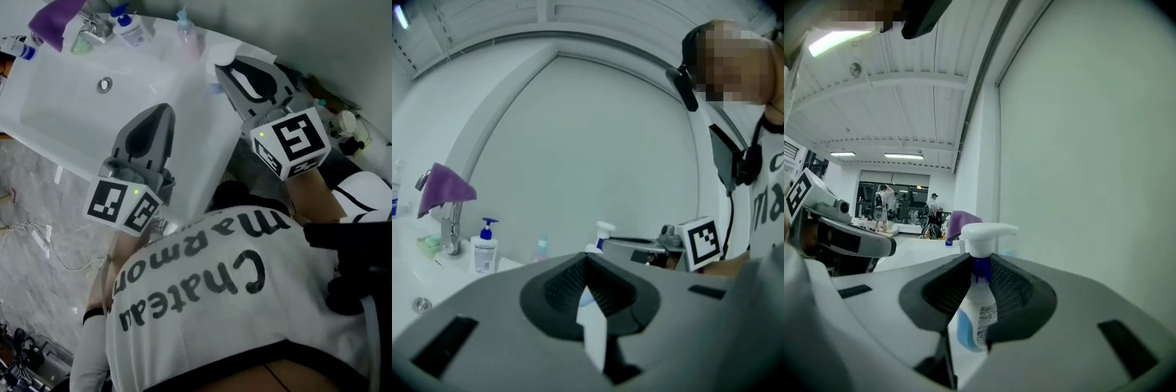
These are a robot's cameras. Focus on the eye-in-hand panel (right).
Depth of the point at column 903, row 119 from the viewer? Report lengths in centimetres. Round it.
195 cm

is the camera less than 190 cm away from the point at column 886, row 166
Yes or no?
No

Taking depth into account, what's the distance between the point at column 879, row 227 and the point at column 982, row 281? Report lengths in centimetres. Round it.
443 cm

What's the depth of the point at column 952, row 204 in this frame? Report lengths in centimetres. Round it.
437 cm

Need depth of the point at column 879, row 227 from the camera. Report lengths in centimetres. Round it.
298 cm

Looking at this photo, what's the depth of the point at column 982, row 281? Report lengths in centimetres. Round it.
10 cm

